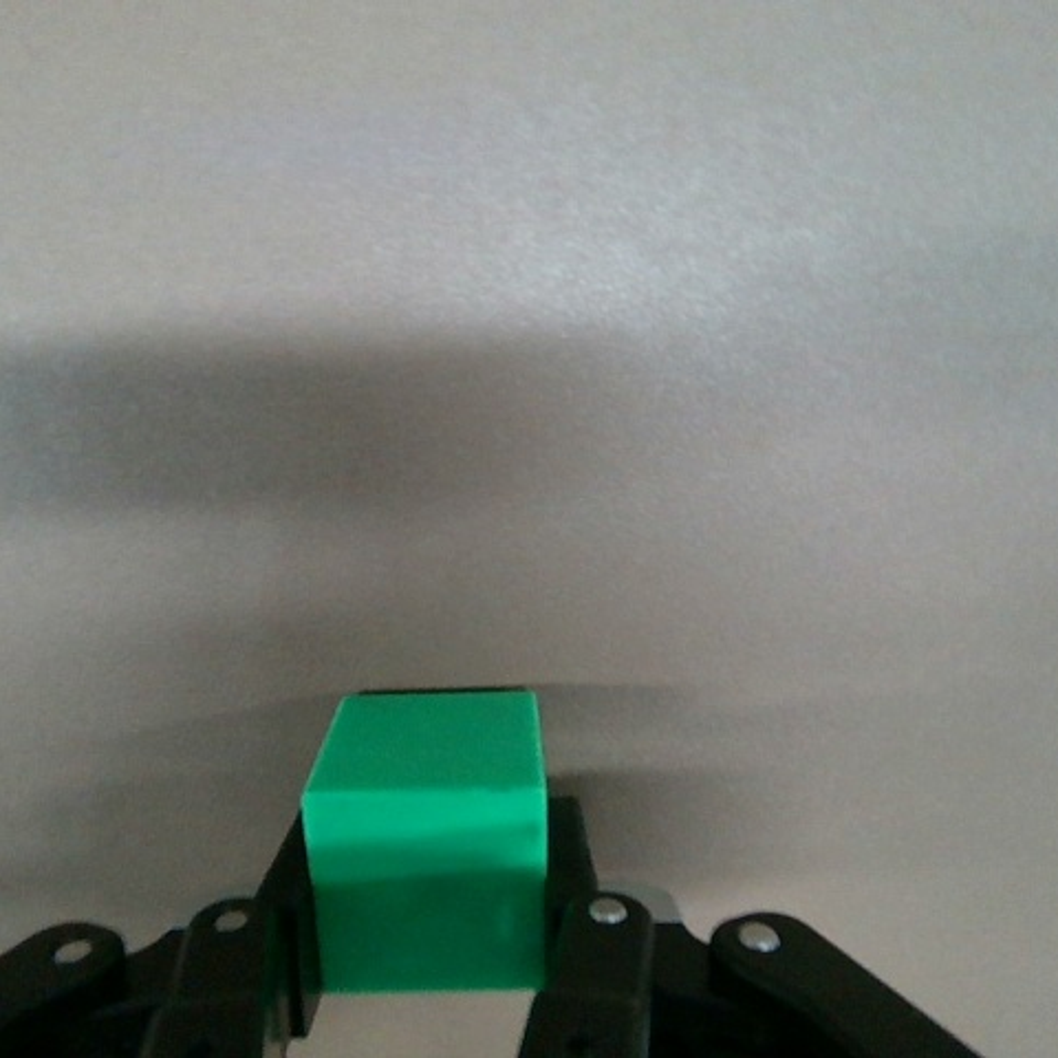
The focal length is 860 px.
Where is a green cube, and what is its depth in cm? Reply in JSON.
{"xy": [426, 792], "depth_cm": 12.5}
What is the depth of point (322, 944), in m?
0.128
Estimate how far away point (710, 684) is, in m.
0.154
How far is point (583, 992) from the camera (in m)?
0.092
